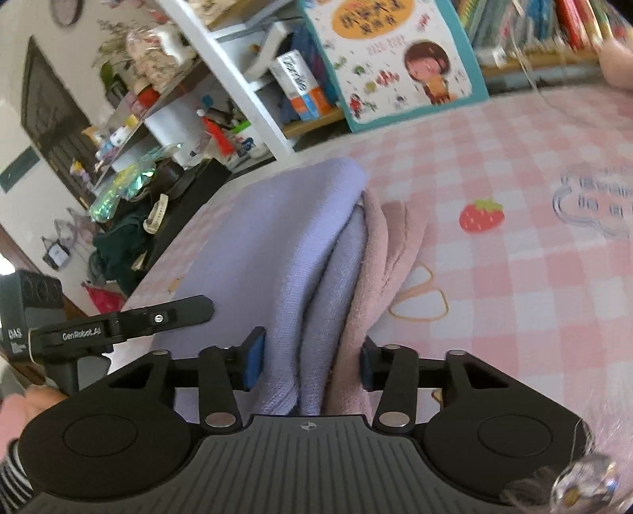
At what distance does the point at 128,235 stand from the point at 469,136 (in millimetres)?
729

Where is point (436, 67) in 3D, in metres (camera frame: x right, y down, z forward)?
(0.196, -0.296, 0.341)

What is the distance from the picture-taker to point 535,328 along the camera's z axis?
0.122 metres

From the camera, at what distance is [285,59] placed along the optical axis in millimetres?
452

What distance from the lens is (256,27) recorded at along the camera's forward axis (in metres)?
0.535

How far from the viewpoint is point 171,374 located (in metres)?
0.078

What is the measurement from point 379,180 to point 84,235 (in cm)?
267.0

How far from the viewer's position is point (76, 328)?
13.8 centimetres

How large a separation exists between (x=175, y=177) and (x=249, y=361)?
0.672m

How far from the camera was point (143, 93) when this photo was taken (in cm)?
63.7

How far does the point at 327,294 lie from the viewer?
142mm

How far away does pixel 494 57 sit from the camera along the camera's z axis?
11.57 inches

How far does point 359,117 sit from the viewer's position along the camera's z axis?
1.490 feet

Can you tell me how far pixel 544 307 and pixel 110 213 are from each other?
856 millimetres

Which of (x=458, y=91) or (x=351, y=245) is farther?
(x=458, y=91)

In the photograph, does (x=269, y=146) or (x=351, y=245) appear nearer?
(x=351, y=245)

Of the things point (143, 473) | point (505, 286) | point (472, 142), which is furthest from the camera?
point (472, 142)

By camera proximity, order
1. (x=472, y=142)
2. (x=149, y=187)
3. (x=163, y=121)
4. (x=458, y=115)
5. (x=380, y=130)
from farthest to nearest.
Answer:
(x=163, y=121), (x=149, y=187), (x=380, y=130), (x=458, y=115), (x=472, y=142)

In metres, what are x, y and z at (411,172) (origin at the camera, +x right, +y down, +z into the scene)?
(0.113, -0.099, 0.295)

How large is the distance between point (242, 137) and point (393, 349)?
0.690 metres

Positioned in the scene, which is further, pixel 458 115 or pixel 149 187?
pixel 149 187

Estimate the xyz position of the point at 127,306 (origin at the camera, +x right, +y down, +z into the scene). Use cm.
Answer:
(-34.5, 8.2, 49.1)

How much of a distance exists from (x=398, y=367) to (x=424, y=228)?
0.160m
